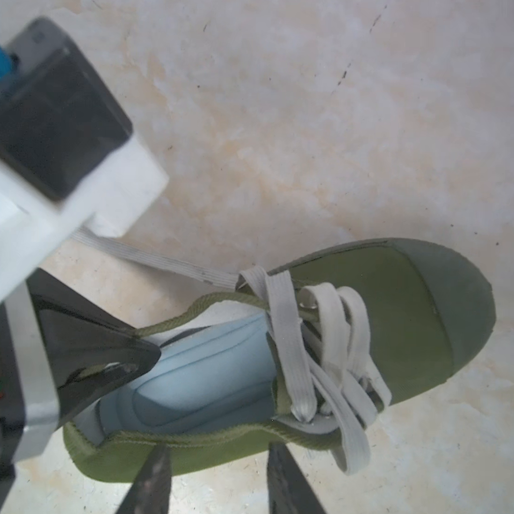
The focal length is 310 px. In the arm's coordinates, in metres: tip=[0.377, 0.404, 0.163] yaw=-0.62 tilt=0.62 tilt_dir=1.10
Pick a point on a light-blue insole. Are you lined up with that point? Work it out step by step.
Light-blue insole: pixel (193, 382)
Spot straight below the gripper: (242, 367)
Gap right in the image ≈ -0.029 m
Gap up in the image ≈ -0.002 m
Image right, in the arm's axes = (cos(yaw), sin(yaw)) = (cos(-0.62), sin(-0.62)) = (0.814, -0.581)
Image up, in the arm's axes = (-sin(yaw), cos(yaw)) = (0.581, 0.814)
Move = gap right · image right + gap up · image up = -0.029 · (0.814, -0.581) + (-0.002) · (0.581, 0.814) = (-0.025, 0.015) m
New position = tip + move = (0.377, 0.404) + (-0.025, 0.015) = (0.352, 0.419) m
Distance to move = √((-0.025)² + 0.015²) = 0.029 m
Lined up (within 0.02 m)? 0.029 ≥ 0.02, so no
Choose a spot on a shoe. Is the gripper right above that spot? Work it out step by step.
Shoe: pixel (330, 336)
Spot straight below the gripper: (242, 367)
Gap right in the image ≈ 0.043 m
Gap up in the image ≈ 0.029 m
Image right, in the arm's axes = (cos(yaw), sin(yaw)) = (cos(-0.62), sin(-0.62)) = (0.814, -0.581)
Image up, in the arm's axes = (-sin(yaw), cos(yaw)) = (0.581, 0.814)
Move = gap right · image right + gap up · image up = 0.043 · (0.814, -0.581) + 0.029 · (0.581, 0.814) = (0.052, -0.001) m
New position = tip + move = (0.377, 0.404) + (0.052, -0.001) = (0.429, 0.403) m
Distance to move = √(0.052² + (-0.001)²) = 0.052 m
Lined up (within 0.02 m)? 0.052 ≥ 0.02, so no
